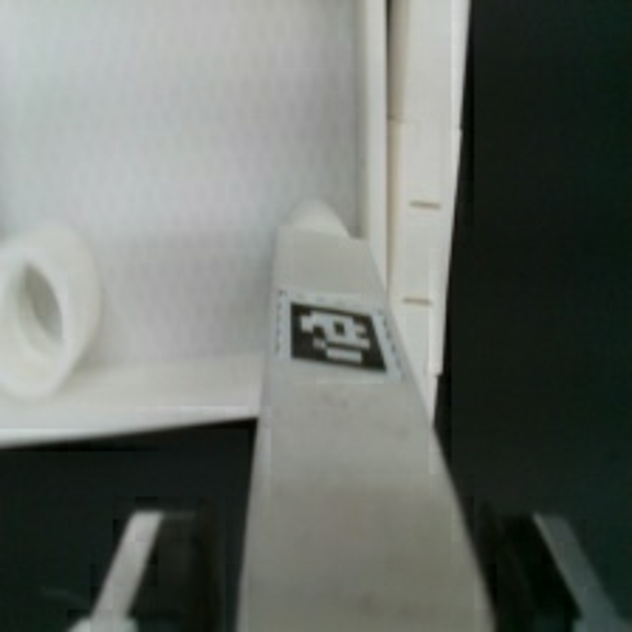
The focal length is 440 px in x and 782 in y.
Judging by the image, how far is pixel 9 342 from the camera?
16.8 centimetres

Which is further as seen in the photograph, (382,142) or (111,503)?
(111,503)

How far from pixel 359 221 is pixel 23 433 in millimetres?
134

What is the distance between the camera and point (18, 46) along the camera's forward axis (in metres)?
0.165

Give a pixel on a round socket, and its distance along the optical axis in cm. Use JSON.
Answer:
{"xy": [35, 311], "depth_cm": 18.2}

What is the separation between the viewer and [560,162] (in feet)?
0.617

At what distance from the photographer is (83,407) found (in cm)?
16.4

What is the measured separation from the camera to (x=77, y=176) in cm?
17.4

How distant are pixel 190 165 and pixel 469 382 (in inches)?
5.16

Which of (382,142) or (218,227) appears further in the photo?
(218,227)

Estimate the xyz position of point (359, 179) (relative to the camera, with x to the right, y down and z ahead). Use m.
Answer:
(0.015, -0.029, 0.173)

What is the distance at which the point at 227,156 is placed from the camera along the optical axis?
17.7cm

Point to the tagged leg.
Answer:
(354, 424)

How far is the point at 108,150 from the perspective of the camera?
0.173 m

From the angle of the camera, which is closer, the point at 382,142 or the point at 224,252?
the point at 382,142

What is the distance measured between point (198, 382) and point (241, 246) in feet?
0.115

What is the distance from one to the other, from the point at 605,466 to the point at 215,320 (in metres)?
0.185

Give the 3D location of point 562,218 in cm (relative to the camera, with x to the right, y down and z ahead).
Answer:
(10.4, -2.2, 19.2)

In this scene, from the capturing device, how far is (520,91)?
182 millimetres
